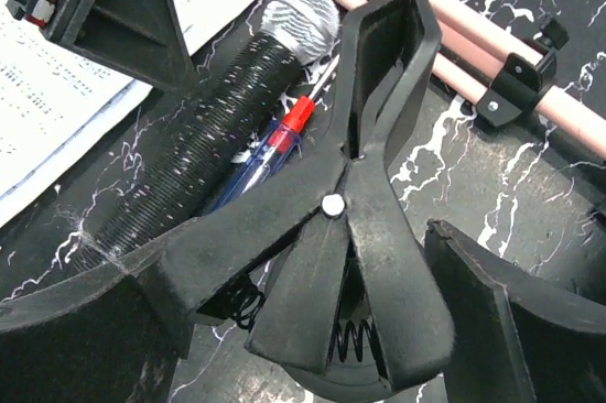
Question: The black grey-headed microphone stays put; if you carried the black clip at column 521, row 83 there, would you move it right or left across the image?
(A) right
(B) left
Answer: (B)

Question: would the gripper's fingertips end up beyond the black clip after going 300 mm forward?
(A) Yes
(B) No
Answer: (A)

